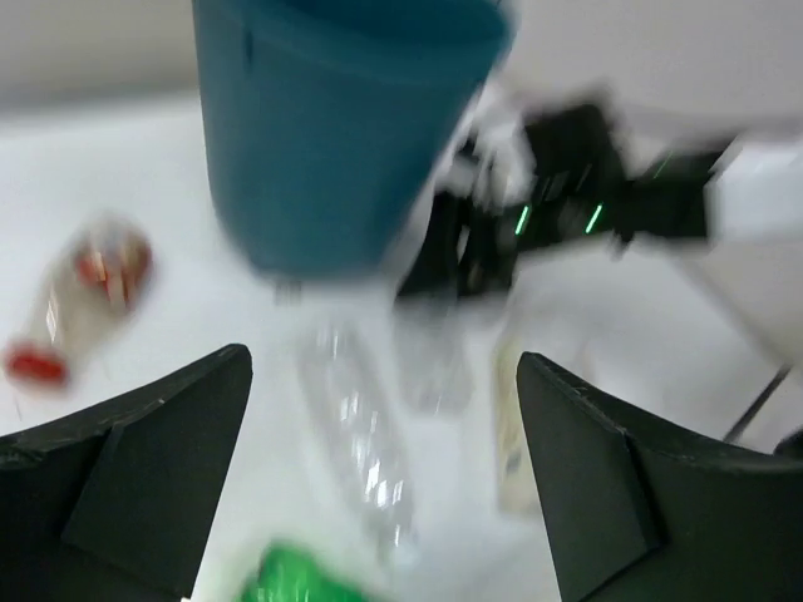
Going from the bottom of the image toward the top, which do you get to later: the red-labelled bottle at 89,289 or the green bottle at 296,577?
The red-labelled bottle.

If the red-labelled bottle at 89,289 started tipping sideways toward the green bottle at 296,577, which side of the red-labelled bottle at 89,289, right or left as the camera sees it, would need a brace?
Right.

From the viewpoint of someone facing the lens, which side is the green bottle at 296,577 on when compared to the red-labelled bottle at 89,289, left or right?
Left.

